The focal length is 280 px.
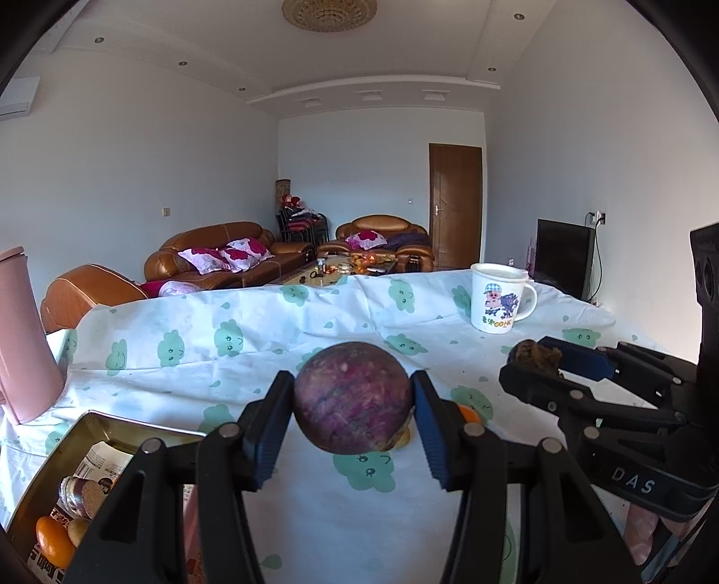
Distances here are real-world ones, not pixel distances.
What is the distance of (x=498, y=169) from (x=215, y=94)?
3.966 meters

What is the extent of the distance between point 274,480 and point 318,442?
0.113m

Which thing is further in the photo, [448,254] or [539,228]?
[448,254]

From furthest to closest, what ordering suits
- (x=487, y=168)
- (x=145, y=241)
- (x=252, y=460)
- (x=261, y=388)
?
(x=487, y=168), (x=145, y=241), (x=261, y=388), (x=252, y=460)

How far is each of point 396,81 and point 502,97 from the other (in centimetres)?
141.8

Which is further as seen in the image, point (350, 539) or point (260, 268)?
point (260, 268)

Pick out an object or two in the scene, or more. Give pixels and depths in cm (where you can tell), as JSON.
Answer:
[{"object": "cloth", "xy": [279, 342], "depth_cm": 37.3}, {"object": "round purple fruit", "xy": [353, 398], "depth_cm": 9.3}, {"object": "tin", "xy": [54, 467]}]

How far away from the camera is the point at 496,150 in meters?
3.009

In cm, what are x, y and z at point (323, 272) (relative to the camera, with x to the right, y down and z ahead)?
(-20.9, -25.8, 203.5)

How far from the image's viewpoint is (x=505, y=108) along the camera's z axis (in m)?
2.335

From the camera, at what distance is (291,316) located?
39.4 centimetres

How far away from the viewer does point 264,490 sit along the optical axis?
157 mm

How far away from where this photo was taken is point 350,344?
11.1cm

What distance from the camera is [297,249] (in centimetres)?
345.6

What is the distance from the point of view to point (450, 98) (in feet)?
9.857

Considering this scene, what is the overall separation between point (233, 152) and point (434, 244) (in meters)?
3.324

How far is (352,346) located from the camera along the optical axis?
4.28 inches

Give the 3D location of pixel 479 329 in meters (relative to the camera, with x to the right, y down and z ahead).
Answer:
(0.205, 0.035, 0.409)
